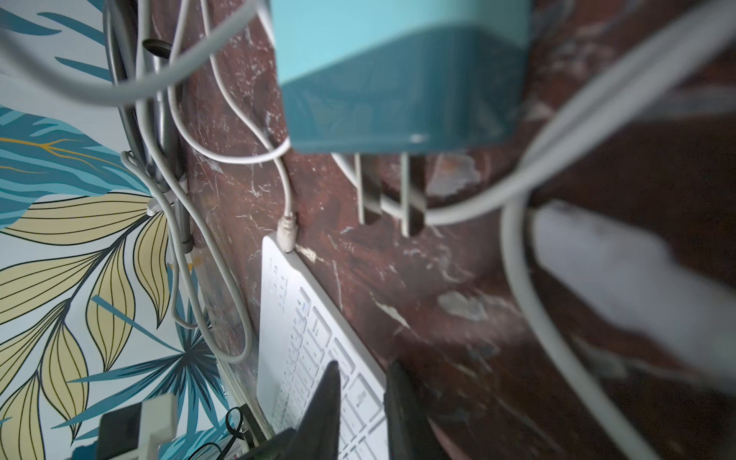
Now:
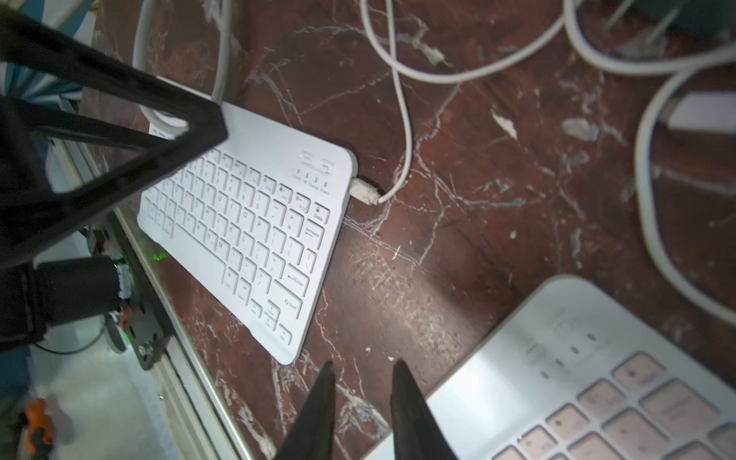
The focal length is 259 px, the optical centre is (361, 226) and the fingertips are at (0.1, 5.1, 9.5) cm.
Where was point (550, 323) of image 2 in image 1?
out of view
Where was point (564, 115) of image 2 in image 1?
[433, 289]
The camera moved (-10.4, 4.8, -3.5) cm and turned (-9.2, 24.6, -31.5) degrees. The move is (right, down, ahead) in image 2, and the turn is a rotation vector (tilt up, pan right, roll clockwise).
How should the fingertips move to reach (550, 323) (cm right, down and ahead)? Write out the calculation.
In image 1: out of view, so can't triangulate
Estimated depth ≈ 11.0 cm
Right of the camera ≈ 8.1 cm
Down from the camera ≈ 3.9 cm
From the fingertips = (right, down, depth) - fingertips = (8.1, 3.9, 11.0) - (0.1, 5.1, 9.5) = (8.0, -1.2, 1.5) cm
Between the fingers? no
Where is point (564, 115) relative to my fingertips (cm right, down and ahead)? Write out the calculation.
In image 1: (433, 289)
Lens distortion: small
With the camera's turn undone = (433, 289) rotated by (9.2, -24.6, 31.5) degrees = (293, 245)
Parallax in x = 293 - 564 = -271 px
Pixels from centre = 293 - 361 = -68 px
Depth = (focal length · move right - pixels from centre · move ahead) / parallax = (259 · (-10.4) - (-68) · (-3.5)) / (-271) = (-2693.6 - 238) / (-271) = -2931.6 / (-271) = 10.8 cm
Right of the camera ≈ 8.5 cm
Down from the camera ≈ -4.3 cm
From the fingertips = (right, down, depth) - fingertips = (8.5, -4.3, 10.8) - (0.1, 5.1, 9.5) = (8.4, -9.4, 1.3) cm
Between the fingers? no
